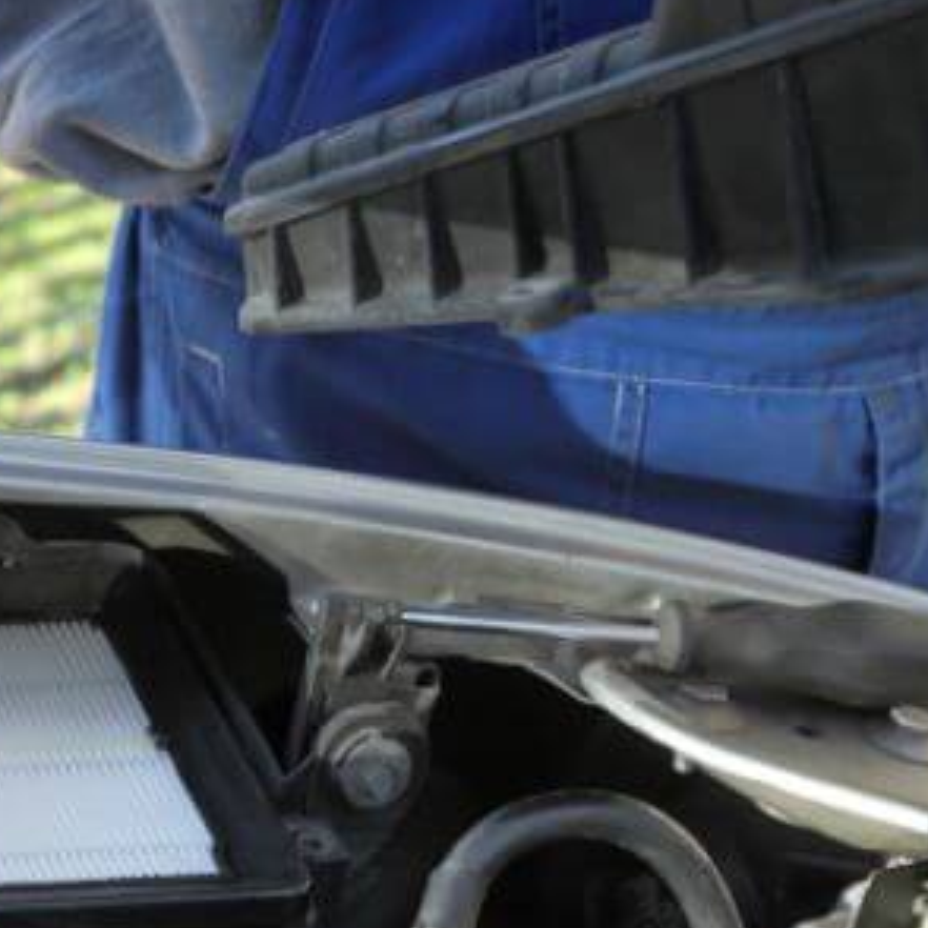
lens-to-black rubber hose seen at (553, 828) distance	84.9 cm.
